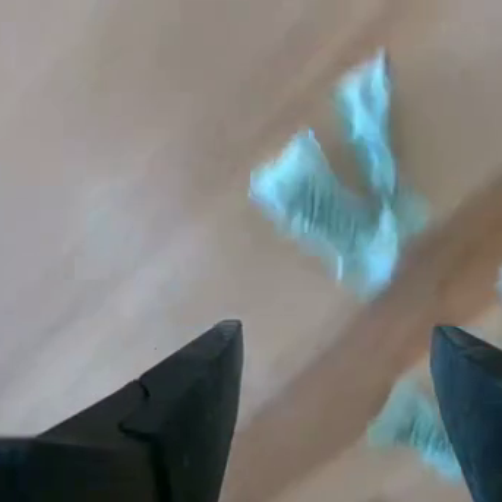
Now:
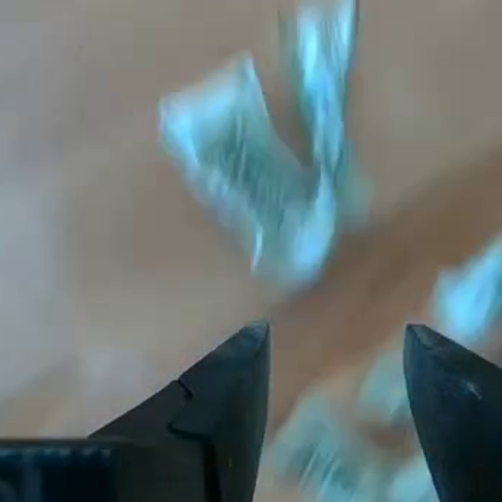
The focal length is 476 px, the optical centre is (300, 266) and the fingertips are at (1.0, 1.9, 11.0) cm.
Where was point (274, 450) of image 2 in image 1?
[377, 426]
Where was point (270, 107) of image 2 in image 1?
[330, 159]
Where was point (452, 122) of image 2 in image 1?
[490, 132]
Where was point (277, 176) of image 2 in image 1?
[345, 211]
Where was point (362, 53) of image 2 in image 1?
[403, 95]
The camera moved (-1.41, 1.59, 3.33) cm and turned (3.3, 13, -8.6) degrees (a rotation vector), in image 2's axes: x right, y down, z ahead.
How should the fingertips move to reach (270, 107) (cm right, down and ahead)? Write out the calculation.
In image 1: (330, 159)
Lens distortion: small
Without the rotation = (330, 159) rotated by (-3.3, -13, 8.6) degrees = (236, 184)
Disparity in y = 184 - 107 = 77 px
Pixels from centre = 184 - 266 = -82 px
Depth = (focal length * move down - pixels from centre * move ahead) / disparity = (476 * 1.59 - (-82) * 3.33) / 77 = (756.84 - (-273.06)) / 77 = 1029.9 / 77 = 13.4 cm
Right of the camera = (x - centre x) * depth / focal length = (270 - 300) * 13.4 / 476 = -0.8 cm
Down from the camera = (y - centre y) * depth / focal length = (107 - 266) * 13.4 / 476 = -4.5 cm
Offset = (right, down, depth) - fingertips = (-0.8, -4.5, 13.4) - (1.0, 1.9, 11.0) = (-1.8, -6.4, 2.4) cm
Would the fingertips close on that exact spot? no
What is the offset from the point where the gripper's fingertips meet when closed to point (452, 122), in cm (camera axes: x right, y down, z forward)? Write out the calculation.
In image 1: (490, 132)
Lens distortion: small
Without the rotation = (490, 132) rotated by (-3.3, -13, 8.6) degrees = (386, 188)
Disparity in x = 386 - 452 = -66 px
Pixels from centre = 386 - 300 = 86 px
Depth = (focal length * move right - pixels from centre * move ahead) / disparity = (476 * (-1.41) - 86 * 3.33) / (-66) = (-671.16 - 286.38) / (-66) = -957.54 / (-66) = 14.5 cm
Right of the camera = (x - centre x) * depth / focal length = (452 - 300) * 14.5 / 476 = 4.6 cm
Down from the camera = (y - centre y) * depth / focal length = (122 - 266) * 14.5 / 476 = -4.4 cm
Offset = (right, down, depth) - fingertips = (4.6, -4.4, 14.5) - (1.0, 1.9, 11.0) = (3.6, -6.3, 3.5) cm
Would the fingertips close on that exact spot? no
